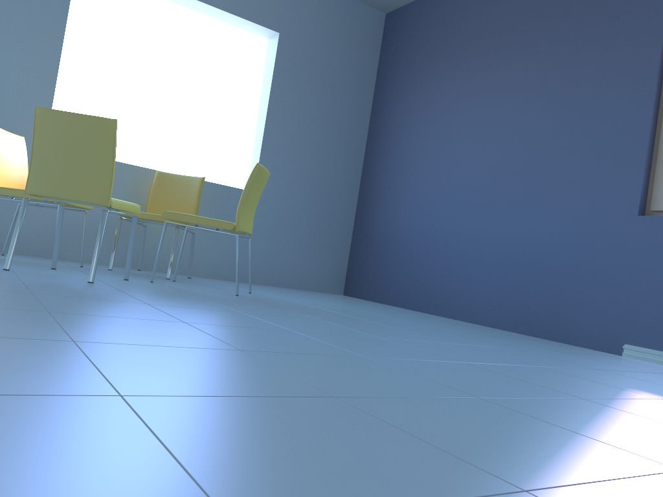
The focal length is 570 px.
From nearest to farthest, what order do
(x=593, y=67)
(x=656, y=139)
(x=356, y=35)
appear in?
1. (x=656, y=139)
2. (x=593, y=67)
3. (x=356, y=35)

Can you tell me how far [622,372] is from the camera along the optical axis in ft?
6.86

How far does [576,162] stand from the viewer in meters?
3.25

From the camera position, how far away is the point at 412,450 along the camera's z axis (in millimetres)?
733

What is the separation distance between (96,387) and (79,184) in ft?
6.10

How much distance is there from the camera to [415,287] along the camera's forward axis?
13.8ft

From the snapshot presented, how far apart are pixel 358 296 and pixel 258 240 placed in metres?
0.96

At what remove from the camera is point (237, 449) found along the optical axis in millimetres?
634

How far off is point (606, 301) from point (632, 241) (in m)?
0.33

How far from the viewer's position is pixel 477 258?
375cm

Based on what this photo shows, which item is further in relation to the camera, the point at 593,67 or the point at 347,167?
the point at 347,167

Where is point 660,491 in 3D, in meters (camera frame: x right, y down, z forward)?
(0.41, 0.30, 0.72)

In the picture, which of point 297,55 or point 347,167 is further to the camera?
point 347,167

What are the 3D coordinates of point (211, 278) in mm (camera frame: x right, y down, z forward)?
(-901, 226, 4307)

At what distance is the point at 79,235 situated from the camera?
12.4ft

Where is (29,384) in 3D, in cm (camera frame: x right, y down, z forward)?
(-40, 18, 77)

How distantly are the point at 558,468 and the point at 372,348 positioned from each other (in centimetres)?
95

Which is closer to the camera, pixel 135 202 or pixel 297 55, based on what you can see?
pixel 135 202

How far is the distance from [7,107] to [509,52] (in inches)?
126

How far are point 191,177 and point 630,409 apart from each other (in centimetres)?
320

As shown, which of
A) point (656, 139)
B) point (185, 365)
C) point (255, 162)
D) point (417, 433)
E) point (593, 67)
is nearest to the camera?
point (417, 433)

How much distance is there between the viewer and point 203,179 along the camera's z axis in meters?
3.91

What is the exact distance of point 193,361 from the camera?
3.57 ft
